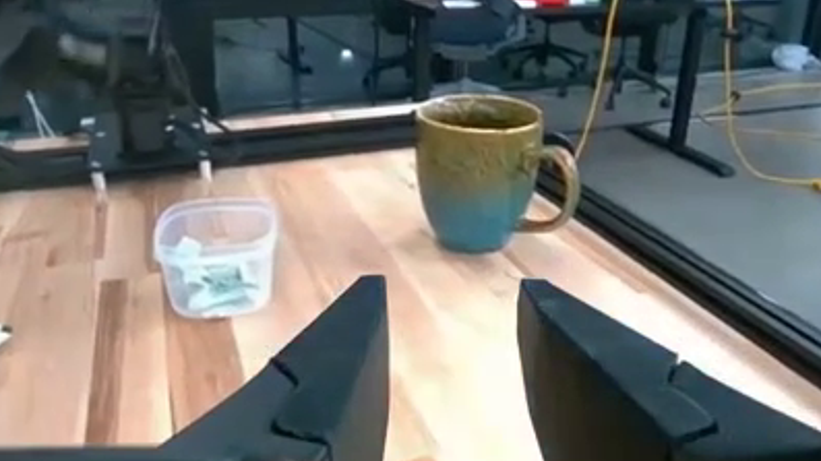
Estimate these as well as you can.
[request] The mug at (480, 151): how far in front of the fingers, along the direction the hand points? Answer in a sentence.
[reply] The mug at (480, 151) lies ahead of the gripper tips, along the gripper axis, by 15.0 in.
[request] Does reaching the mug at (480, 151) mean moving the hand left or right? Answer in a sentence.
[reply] Relative to the end effector, the mug at (480, 151) falls on the right.
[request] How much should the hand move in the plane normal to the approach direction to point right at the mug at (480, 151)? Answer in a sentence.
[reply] The sideways and vertical offset from the gripper's axis to the mug at (480, 151) is 2.0 in to the right and 3.7 in down.
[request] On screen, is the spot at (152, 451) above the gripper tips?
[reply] No.
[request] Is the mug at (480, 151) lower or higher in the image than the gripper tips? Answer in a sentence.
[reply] The mug at (480, 151) is higher in the image.
